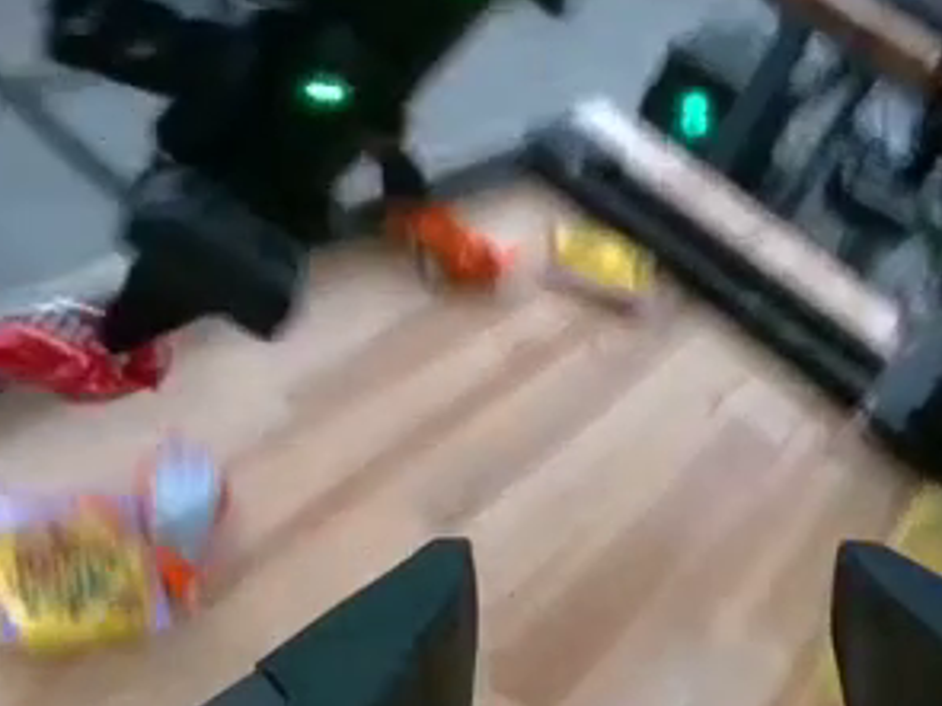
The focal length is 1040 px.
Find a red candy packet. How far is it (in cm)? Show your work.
Position in the image: (36, 346)
Edges: (38, 388), (63, 302)
Size in the image = √((63 − 38)² + (388 − 302)²) = 90 px
Actual size ≈ 3.5 cm
Depth = focal length × actual size / size in the image = 1040 × 3.5 / 90 = 40.4 cm
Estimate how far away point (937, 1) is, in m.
1.774
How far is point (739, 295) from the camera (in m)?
0.760
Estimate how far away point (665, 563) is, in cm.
55.1
